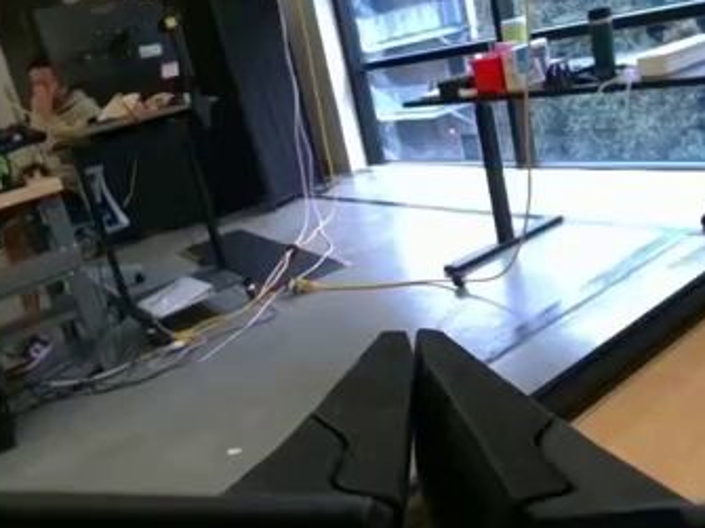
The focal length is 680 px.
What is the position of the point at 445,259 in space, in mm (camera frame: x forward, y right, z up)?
(3241, 437, 21)

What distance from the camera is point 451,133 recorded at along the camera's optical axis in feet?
15.556

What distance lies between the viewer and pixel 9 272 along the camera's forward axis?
275.9 cm

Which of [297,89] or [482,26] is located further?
[297,89]

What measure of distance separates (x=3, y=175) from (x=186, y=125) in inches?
32.78

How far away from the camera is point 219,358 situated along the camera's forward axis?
277.8cm

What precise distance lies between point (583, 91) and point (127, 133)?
2203 millimetres

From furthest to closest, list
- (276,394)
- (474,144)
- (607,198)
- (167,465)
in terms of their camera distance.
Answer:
(474,144), (607,198), (276,394), (167,465)

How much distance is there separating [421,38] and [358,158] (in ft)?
3.487

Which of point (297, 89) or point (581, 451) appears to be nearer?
point (581, 451)

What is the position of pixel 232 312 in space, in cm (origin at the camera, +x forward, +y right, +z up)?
(322.1, -56.7, -22.7)

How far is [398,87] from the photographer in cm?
495.9

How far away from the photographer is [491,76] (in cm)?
251.5

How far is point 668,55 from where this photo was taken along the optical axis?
2.054m

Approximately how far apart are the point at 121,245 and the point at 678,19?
3087mm

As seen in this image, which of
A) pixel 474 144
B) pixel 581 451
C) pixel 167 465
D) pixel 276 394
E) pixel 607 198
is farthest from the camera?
pixel 474 144

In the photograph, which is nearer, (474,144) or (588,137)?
(588,137)

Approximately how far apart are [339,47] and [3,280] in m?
3.261

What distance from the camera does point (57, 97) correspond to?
117.41 inches

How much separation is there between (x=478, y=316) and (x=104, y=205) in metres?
1.901

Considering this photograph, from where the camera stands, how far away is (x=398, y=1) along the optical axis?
4.705 metres

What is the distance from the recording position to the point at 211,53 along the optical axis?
447.2 centimetres

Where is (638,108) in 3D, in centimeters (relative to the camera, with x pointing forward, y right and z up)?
(358.1, 151.4, 82.5)
